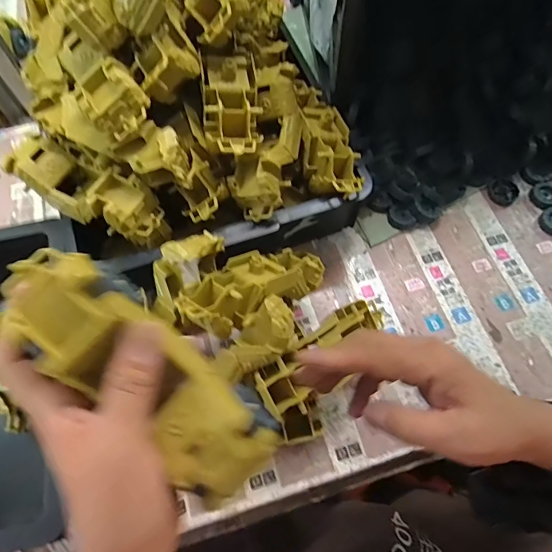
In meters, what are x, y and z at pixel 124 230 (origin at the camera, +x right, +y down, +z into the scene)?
(-0.149, -0.045, 0.411)

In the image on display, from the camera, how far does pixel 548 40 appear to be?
523mm

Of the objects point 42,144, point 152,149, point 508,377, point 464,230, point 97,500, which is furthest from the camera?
point 464,230

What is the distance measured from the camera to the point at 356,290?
53.2 centimetres

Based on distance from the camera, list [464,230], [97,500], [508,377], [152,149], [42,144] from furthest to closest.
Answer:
[464,230], [508,377], [42,144], [152,149], [97,500]

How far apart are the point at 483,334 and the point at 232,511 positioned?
34.4 centimetres

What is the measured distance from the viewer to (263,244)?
0.53m

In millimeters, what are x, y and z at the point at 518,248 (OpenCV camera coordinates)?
(313, -35, 541)

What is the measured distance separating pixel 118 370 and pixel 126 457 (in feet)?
0.14

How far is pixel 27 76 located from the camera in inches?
19.42

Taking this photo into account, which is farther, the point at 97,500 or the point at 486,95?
the point at 486,95

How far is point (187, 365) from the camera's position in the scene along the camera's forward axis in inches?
9.55

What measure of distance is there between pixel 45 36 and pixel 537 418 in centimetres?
58.7

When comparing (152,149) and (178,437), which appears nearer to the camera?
(178,437)

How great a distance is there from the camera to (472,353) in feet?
1.61

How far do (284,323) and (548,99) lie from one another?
0.46m

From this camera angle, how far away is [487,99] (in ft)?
1.88

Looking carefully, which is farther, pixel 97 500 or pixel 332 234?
pixel 332 234

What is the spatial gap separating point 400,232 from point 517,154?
0.20m

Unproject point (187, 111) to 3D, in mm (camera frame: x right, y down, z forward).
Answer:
(-92, -171, 436)

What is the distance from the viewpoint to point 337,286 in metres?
0.54

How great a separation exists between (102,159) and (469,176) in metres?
0.45

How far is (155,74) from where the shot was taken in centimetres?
38.0
